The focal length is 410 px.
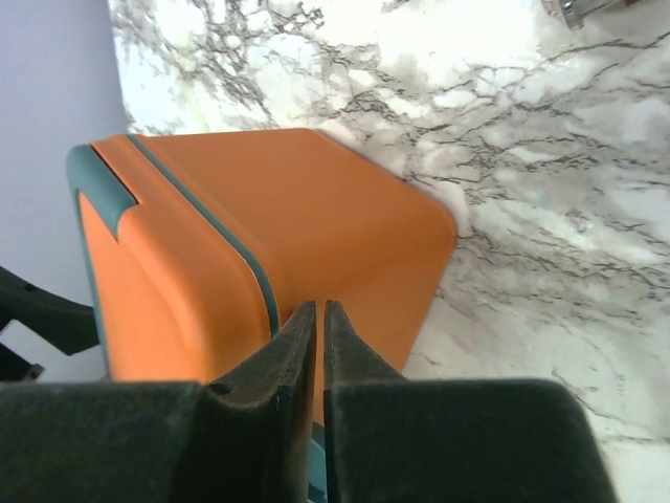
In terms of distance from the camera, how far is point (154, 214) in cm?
16.1

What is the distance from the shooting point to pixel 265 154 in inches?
9.02

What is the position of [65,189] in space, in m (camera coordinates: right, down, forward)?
(-0.414, -0.098, 0.618)

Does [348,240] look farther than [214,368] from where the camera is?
Yes

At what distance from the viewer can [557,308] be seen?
0.648 ft

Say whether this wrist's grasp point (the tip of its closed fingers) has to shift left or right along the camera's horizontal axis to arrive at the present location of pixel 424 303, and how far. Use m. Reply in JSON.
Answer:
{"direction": "right", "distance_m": 0.058}

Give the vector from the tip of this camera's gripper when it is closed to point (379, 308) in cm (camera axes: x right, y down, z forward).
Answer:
(2.7, 0.8, 5.5)

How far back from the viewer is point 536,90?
17.9cm

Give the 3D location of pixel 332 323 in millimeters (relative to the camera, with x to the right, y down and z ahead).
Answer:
(-2, 19, 115)

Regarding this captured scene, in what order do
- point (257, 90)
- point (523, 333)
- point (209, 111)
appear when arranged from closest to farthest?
point (523, 333) → point (257, 90) → point (209, 111)

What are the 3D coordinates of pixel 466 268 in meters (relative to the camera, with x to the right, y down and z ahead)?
(0.072, 0.008, 0.230)

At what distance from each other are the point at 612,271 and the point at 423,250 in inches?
3.26

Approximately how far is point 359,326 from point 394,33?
0.525ft

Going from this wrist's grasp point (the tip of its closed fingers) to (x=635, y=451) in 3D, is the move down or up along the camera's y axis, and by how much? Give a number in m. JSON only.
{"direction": "down", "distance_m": 0.071}

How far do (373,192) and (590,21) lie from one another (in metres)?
0.116

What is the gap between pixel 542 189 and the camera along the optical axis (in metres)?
0.188

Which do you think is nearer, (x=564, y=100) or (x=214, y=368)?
(x=214, y=368)

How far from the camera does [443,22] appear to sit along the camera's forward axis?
203 mm

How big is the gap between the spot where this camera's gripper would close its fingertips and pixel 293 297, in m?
0.011

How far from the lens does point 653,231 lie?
6.33 inches

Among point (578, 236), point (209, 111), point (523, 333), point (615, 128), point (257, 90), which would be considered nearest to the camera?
point (615, 128)

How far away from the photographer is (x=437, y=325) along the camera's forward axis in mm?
257

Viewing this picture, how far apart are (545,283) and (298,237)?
0.123 m

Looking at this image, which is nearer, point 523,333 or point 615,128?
point 615,128

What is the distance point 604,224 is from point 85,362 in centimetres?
82.3

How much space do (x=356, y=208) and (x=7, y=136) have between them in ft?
1.948

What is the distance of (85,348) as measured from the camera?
330 mm
